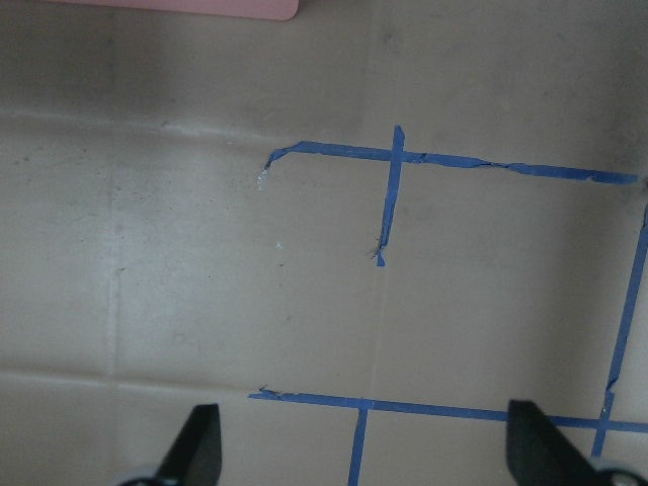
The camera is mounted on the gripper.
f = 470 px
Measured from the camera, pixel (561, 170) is 425 millimeters away.
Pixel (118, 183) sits 427 millimeters from the camera.
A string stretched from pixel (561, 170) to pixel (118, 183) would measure 400 millimeters.
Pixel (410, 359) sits 456 millimeters from the camera.
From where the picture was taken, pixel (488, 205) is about 430 millimeters away.
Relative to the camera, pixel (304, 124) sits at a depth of 417 millimeters.
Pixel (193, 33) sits 404 millimeters from the camera.
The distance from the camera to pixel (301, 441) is 471 millimeters.
